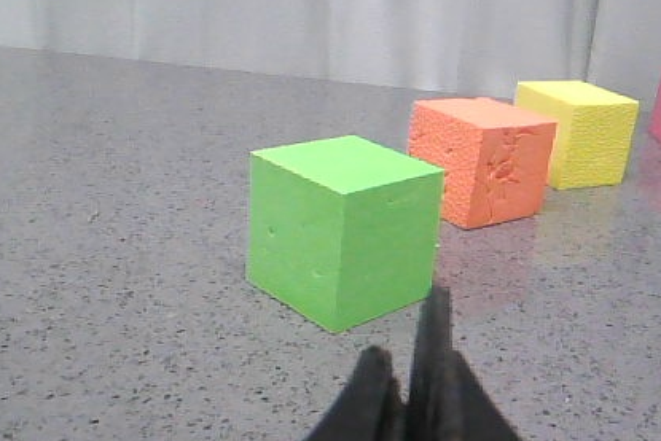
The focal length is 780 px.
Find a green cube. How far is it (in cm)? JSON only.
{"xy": [343, 207], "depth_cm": 29.9}
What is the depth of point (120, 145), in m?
0.514
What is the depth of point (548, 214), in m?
0.482
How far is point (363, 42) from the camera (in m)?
0.765
